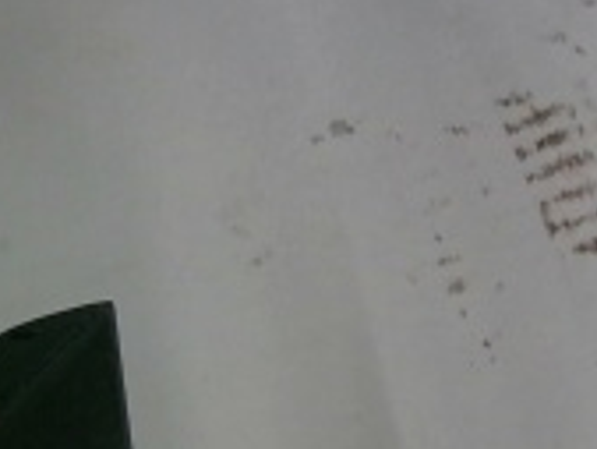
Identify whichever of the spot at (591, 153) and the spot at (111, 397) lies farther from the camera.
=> spot at (591, 153)
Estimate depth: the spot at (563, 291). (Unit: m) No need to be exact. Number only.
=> 0.26
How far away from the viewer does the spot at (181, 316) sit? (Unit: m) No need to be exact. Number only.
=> 0.26
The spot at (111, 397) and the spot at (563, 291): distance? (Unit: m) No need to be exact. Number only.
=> 0.20
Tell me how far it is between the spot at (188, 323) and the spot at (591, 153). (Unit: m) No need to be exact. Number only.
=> 0.16
